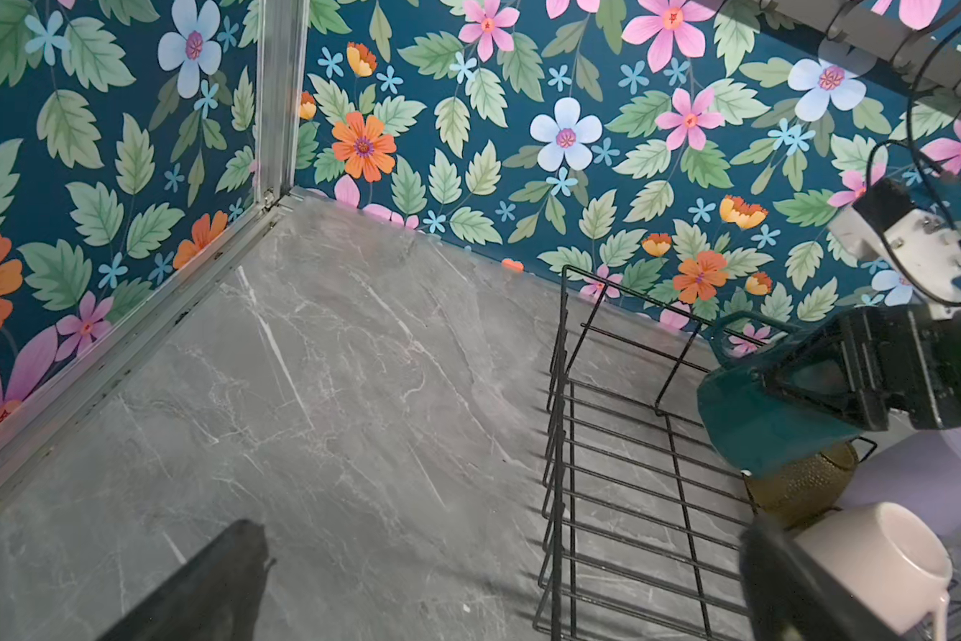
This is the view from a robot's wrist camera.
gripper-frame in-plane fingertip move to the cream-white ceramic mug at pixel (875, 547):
11in to the right, 9in down
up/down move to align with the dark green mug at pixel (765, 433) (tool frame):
7in down
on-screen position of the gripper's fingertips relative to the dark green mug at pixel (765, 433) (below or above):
below
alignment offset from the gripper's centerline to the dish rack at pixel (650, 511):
6in to the right, 12in down
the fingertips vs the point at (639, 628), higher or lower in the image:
higher
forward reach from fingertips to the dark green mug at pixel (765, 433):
8in
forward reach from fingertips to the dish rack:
10in
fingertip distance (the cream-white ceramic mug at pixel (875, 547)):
15in
